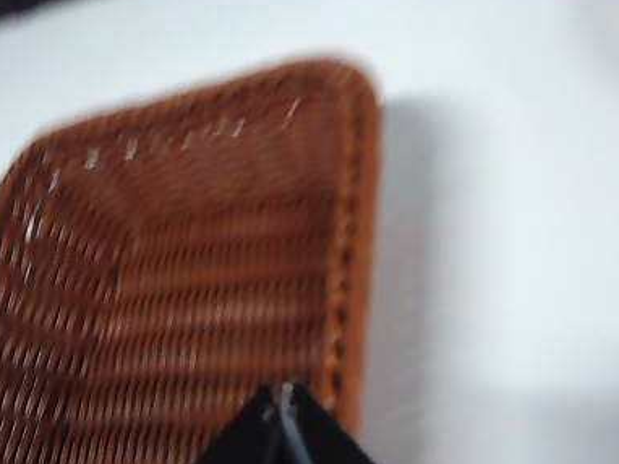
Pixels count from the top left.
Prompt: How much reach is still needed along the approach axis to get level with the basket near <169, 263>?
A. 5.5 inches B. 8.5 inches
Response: B

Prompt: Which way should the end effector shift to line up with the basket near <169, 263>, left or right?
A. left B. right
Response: A

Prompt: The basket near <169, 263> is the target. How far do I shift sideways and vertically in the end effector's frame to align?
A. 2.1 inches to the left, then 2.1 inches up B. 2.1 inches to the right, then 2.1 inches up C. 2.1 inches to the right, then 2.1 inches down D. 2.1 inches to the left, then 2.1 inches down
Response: D

